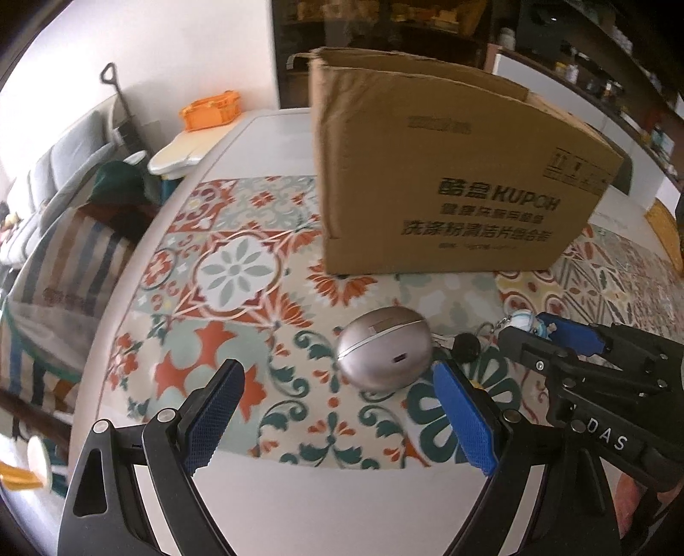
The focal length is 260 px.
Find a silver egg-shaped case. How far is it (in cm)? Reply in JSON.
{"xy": [383, 353], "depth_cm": 14.4}
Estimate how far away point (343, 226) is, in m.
0.16
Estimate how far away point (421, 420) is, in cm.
14.6
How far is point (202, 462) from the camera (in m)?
0.06
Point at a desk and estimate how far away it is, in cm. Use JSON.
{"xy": [265, 505], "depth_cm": 11.5}
